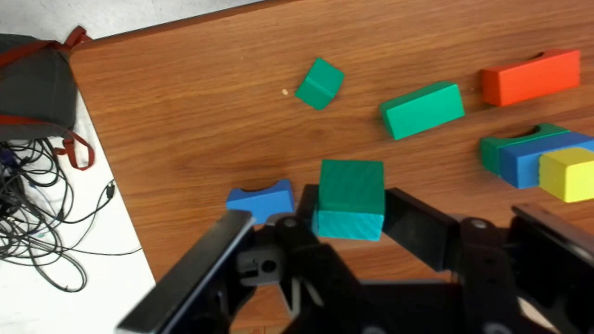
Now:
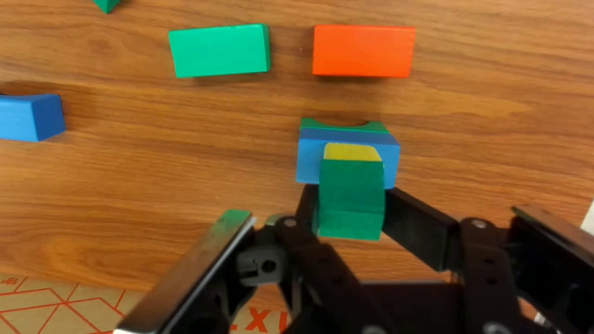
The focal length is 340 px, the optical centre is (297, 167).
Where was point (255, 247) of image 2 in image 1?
on the gripper
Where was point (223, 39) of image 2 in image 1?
[429, 102]
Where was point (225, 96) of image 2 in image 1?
[416, 141]
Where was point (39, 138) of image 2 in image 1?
hidden
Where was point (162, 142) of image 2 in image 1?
hidden
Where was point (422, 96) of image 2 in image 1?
[577, 93]
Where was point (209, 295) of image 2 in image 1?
on the gripper
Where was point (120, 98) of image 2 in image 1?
hidden
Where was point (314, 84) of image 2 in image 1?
[487, 111]
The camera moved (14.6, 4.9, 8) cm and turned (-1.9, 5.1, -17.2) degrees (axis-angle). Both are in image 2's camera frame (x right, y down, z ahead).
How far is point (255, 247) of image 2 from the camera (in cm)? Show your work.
Same point in image 1: it moves with the camera, so can't triangulate
Depth by eye ≈ 11.2 cm
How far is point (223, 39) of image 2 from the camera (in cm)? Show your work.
Same point in image 1: (429, 102)
Lens distortion: small
Corrected for the turn = (429, 102) rotated by (1.9, -5.1, 17.2) degrees = (411, 129)
Shift in x = 411 − 223 = 188 px
Pixels from centre = 411 − 297 = 114 px
Depth = (focal length × move right − pixels from centre × move ahead) ÷ shift = (340 × 14.6 − 114 × 8) ÷ 188 = (4964 − 912) ÷ 188 = 4052 ÷ 188 = 21.6 cm
